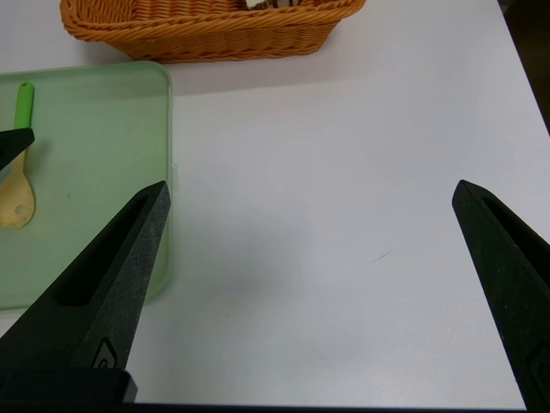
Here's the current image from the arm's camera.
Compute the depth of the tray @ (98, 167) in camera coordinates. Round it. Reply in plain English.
The depth of the tray @ (98, 167) is 39 centimeters.
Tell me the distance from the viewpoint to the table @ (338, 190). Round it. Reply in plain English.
The camera is separated from the table @ (338, 190) by 38 centimeters.
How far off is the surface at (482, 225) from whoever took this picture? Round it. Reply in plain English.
Seen from the camera, the surface at (482, 225) lies at a depth of 10 centimeters.
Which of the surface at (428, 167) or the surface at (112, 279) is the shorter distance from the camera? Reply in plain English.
Of the surface at (428, 167) and the surface at (112, 279), the lower depth value goes to the surface at (112, 279).
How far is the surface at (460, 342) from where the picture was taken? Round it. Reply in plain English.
The depth at the surface at (460, 342) is 32 centimeters.
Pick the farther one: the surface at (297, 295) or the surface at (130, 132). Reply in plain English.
Of the surface at (297, 295) and the surface at (130, 132), the one sitting further away is the surface at (130, 132).
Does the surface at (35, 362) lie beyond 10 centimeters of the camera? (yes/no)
no
